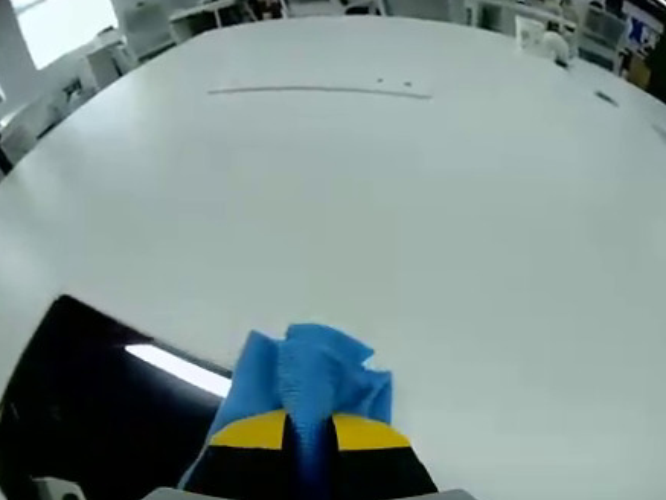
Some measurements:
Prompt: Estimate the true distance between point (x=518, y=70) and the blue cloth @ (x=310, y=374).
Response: about 58 cm

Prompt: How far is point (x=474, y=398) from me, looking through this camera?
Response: about 13 cm

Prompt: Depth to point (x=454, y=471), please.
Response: about 11 cm

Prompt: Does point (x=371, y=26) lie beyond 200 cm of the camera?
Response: nope

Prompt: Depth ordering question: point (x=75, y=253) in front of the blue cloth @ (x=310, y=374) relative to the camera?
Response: nope

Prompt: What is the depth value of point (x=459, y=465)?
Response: about 11 cm

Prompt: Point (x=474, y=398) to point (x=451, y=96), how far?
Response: about 33 cm

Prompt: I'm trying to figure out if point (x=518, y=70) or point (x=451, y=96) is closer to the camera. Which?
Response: point (x=451, y=96)

